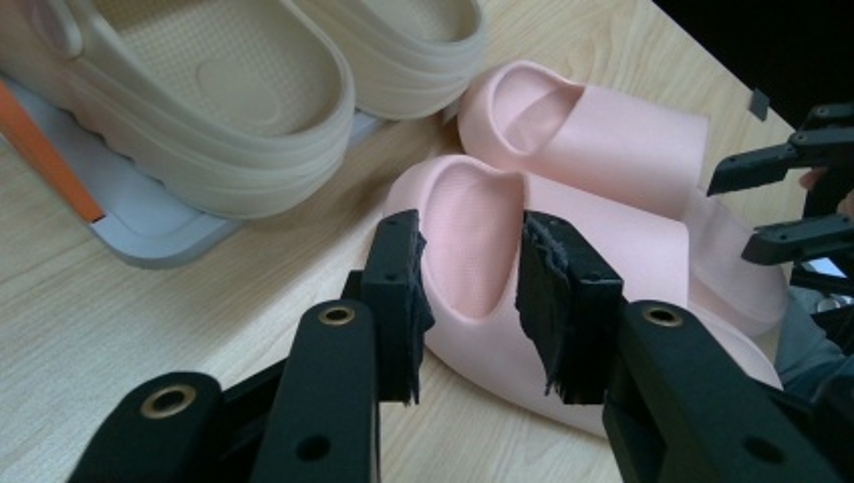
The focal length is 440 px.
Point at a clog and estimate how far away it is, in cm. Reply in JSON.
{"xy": [208, 83], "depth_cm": 18.4}
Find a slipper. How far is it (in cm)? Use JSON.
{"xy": [583, 135], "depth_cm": 23.2}
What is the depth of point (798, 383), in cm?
31.4
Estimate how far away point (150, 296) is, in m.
0.180
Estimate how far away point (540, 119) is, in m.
0.261
